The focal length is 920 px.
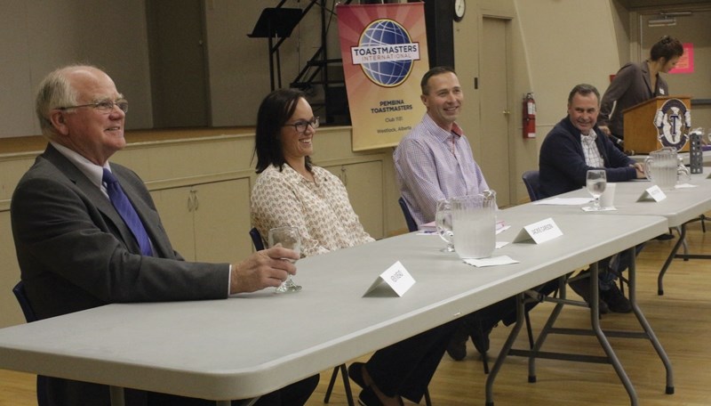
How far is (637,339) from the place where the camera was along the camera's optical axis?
4.59 metres

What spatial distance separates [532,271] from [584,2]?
10.2 metres

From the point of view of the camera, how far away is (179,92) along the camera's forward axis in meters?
11.6

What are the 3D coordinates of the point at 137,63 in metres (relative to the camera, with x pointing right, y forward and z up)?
(-2.74, 11.48, 1.74)

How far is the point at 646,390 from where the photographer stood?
12.4 feet

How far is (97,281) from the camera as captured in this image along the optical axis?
2.18 m

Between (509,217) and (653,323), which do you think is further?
(653,323)

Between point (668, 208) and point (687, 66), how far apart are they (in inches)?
443

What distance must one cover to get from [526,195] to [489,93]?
148 centimetres

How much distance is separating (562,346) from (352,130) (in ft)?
12.6

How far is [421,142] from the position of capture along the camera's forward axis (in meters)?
4.27

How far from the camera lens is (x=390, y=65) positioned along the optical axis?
8.02 metres

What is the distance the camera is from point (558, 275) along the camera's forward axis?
8.55 ft

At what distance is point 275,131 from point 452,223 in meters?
0.99

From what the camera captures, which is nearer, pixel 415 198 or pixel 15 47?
pixel 415 198

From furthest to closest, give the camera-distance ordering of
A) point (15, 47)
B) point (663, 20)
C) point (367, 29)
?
point (663, 20) → point (15, 47) → point (367, 29)

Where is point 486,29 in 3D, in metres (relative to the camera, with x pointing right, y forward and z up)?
(1.43, 10.02, 1.89)

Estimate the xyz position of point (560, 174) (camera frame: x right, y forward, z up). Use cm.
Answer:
(114, 509, 16)

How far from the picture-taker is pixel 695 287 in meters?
5.77

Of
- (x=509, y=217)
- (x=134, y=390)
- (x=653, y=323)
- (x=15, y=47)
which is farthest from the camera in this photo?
(x=15, y=47)

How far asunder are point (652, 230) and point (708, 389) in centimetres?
94

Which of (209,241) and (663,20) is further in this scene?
(663,20)

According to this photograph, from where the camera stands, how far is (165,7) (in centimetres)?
1149
